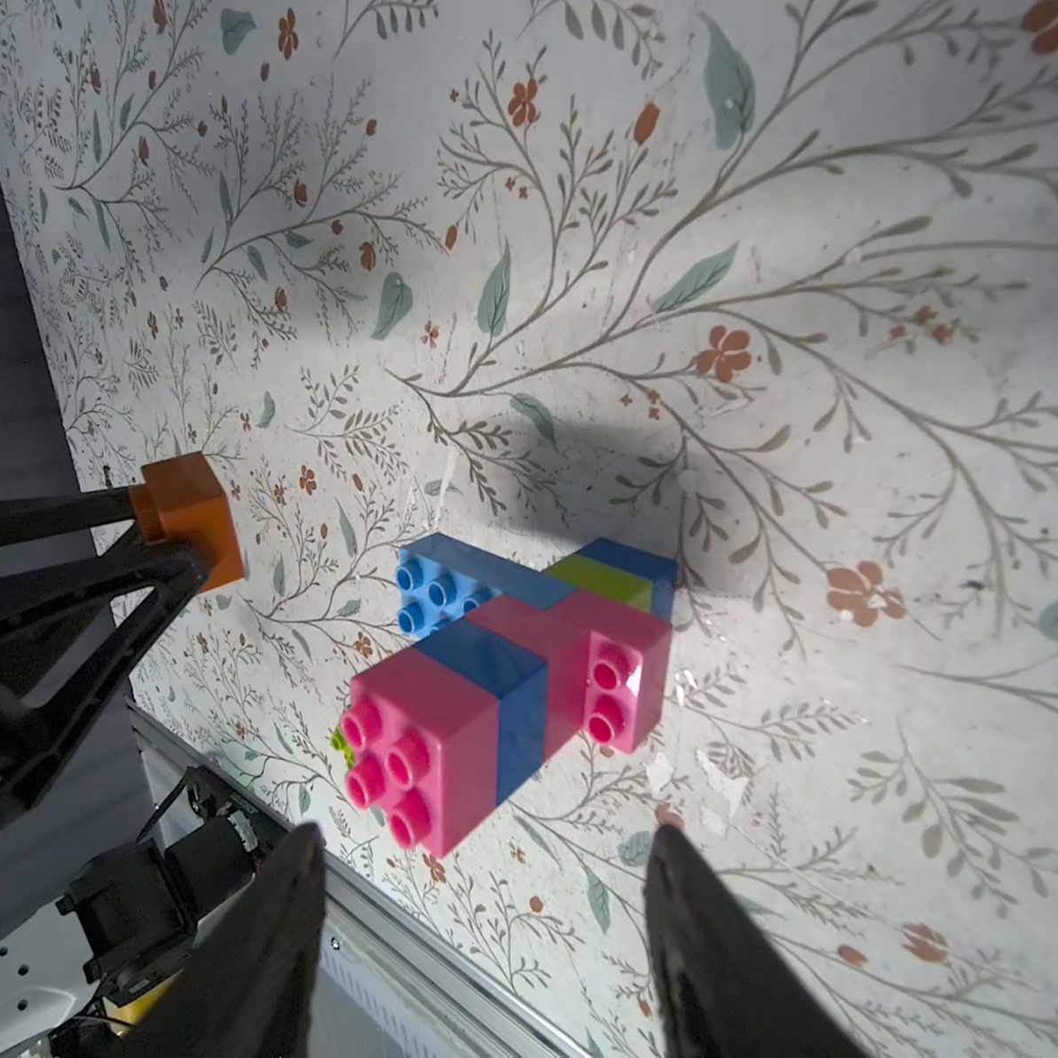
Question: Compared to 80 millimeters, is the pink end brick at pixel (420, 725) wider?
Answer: no

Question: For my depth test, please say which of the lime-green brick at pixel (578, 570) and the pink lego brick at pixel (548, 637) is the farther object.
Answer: the lime-green brick

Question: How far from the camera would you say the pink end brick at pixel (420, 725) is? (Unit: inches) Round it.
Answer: about 5 inches

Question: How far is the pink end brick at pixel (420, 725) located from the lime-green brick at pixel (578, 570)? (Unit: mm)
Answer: about 86 millimeters

